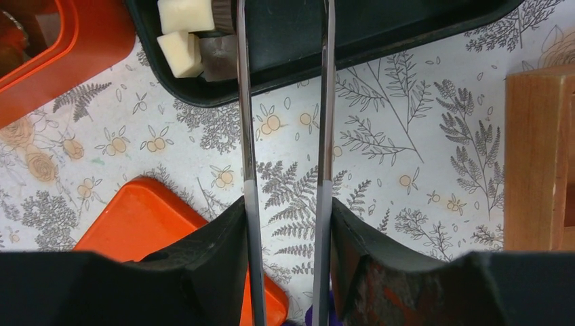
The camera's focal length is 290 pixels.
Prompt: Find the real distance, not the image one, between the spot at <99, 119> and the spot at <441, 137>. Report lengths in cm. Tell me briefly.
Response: Straight line: 26.6cm.

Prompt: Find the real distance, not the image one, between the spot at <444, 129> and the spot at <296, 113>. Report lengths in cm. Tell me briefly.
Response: Just about 10.6cm.

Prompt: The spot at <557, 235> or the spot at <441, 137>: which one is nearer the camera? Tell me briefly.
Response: The spot at <557, 235>, I think.

